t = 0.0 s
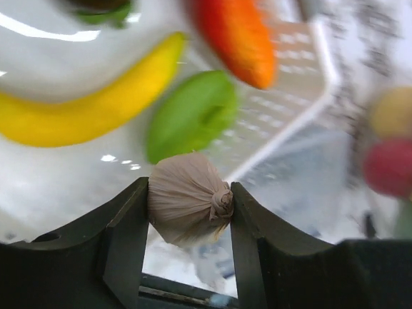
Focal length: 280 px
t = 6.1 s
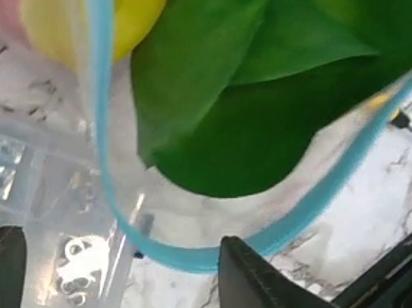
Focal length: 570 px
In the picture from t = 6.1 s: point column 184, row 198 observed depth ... 39 centimetres.
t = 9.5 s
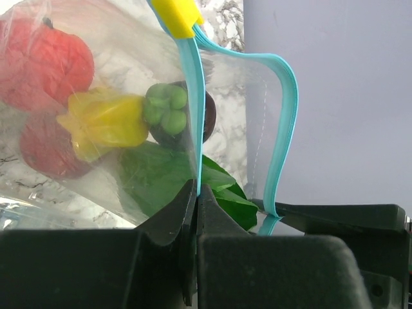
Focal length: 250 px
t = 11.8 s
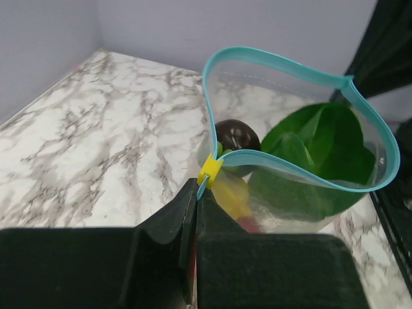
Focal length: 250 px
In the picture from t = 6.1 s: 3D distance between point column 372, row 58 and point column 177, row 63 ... 7 centimetres.
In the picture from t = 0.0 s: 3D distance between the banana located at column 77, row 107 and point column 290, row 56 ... 18 centimetres.
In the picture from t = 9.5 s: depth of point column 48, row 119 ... 23 centimetres.
